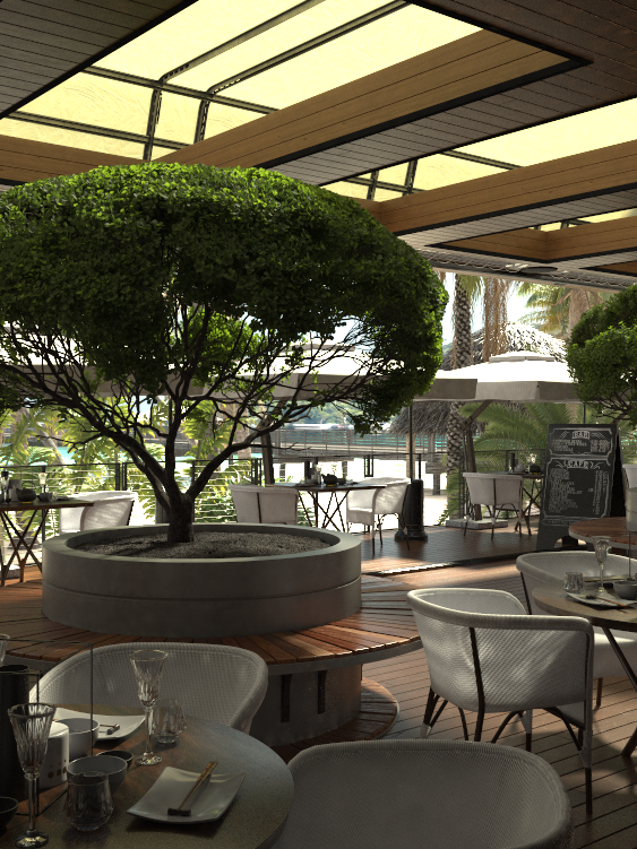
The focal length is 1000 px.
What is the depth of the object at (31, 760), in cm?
174.0
